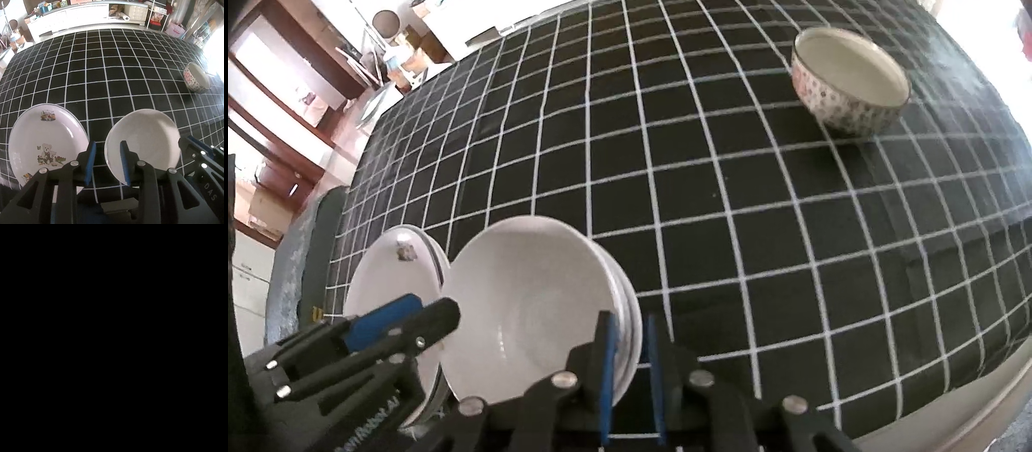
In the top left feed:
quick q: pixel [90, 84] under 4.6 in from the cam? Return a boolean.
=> False
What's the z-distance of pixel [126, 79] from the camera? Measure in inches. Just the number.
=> 10.0
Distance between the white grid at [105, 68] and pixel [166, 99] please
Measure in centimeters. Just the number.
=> 17.6
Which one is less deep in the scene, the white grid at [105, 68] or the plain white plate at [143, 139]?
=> plain white plate
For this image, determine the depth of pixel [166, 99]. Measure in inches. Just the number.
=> 9.5
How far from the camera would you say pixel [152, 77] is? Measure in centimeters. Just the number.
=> 26.3
